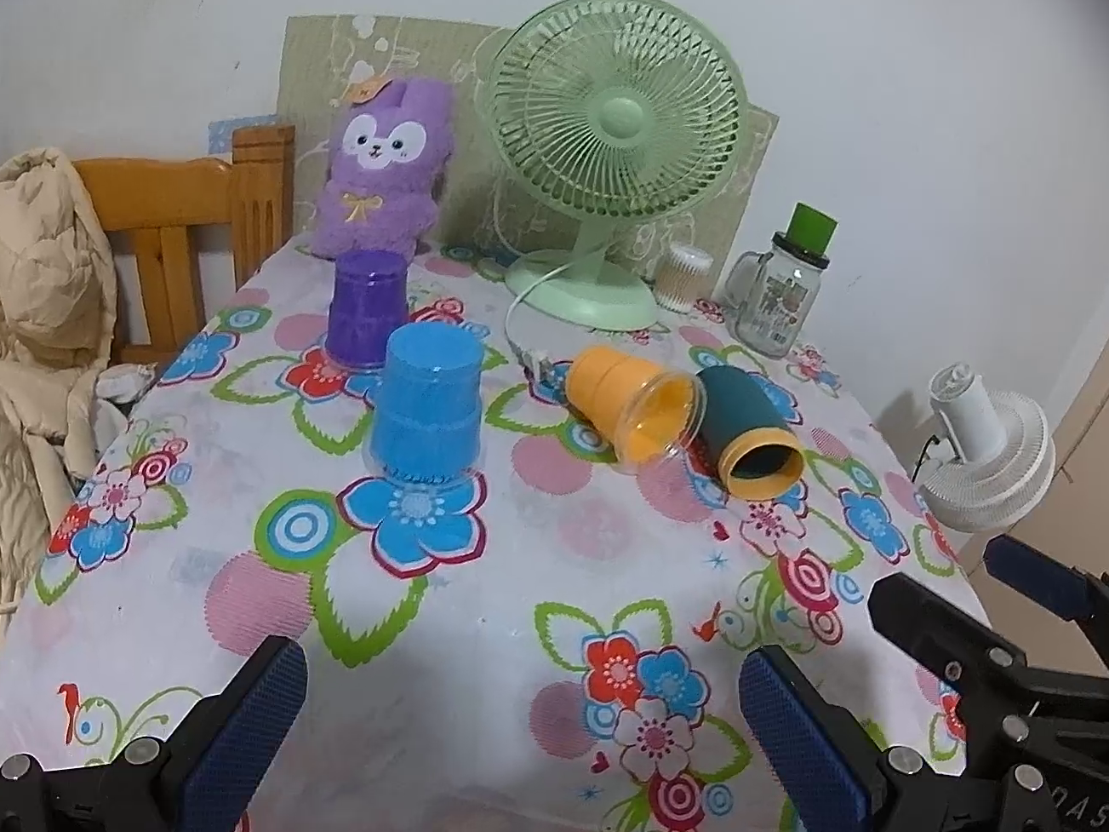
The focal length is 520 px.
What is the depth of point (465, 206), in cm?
56.9
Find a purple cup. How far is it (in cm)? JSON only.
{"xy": [368, 305], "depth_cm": 33.9}
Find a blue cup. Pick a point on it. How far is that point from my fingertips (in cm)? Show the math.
Where the fingertips would meet: pixel (517, 627), depth ≈ 13.1 cm
Blue cup: pixel (425, 428), depth ≈ 27.8 cm
Forward = object depth - fingertip depth = 27.8 - 13.1 = 14.7 cm
Right of the fingertips ≈ -4.9 cm
Down from the fingertips ≈ -6.8 cm
Distance = √(forward² + right² + down²) = √(14.7² + (-4.9)² + (-6.8)²) = 16.9 cm
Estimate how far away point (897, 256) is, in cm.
58.7
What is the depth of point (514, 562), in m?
0.28
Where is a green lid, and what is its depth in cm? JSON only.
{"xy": [808, 228], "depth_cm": 46.0}
